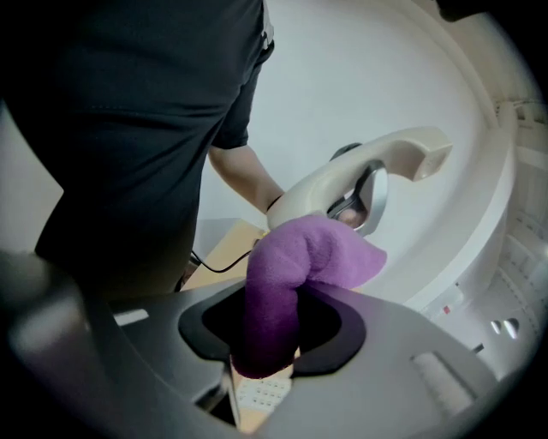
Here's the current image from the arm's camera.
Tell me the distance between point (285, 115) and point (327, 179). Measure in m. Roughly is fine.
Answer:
0.61 m.
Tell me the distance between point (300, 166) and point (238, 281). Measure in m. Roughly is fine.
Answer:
0.62 m.
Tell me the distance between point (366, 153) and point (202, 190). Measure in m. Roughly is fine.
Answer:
0.82 m.
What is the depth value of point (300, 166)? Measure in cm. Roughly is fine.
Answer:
61 cm.
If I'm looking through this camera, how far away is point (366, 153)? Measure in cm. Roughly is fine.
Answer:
9 cm.
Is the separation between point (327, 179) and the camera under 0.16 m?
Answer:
Yes.
